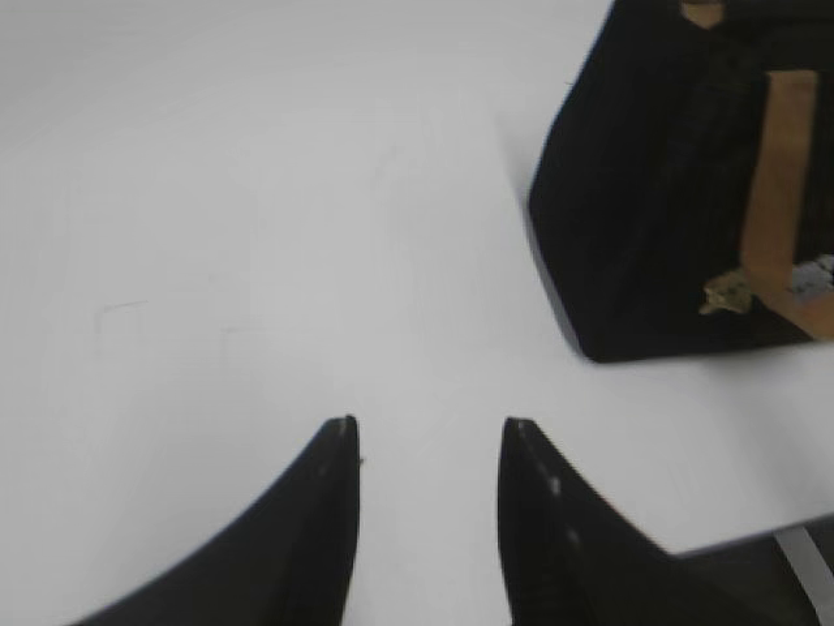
**Question:** What's the approach distance from the fingertips to the bag at pixel (653,197)?
A) 0.456 m B) 0.234 m C) 0.888 m D) 0.120 m
**Answer:** B

**Question:** What planar nudge makes the fingers point straight at the bag at pixel (653,197)?
A) left 0.119 m, up 0.002 m B) right 0.119 m, up 0.002 m
**Answer:** B

